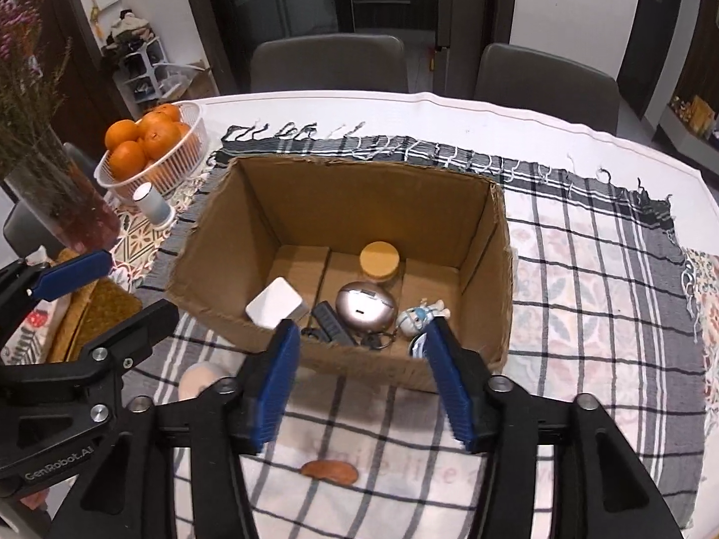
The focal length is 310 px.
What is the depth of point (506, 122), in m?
0.51
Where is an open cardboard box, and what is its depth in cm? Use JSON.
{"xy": [357, 196], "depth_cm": 27.8}
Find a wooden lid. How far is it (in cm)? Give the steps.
Pixel: (380, 260)
Endpoints: (359, 261), (399, 261)
Apparent size = 399 - 359 = 40 px
Actual size ~ 4.1 cm
Distance from the camera = focal length * actual size / apparent size = 310 * 4.1 / 40 = 31.8 cm
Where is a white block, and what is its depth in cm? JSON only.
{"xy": [275, 303], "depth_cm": 30.5}
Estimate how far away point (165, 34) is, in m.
1.22
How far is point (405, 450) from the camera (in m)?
0.25
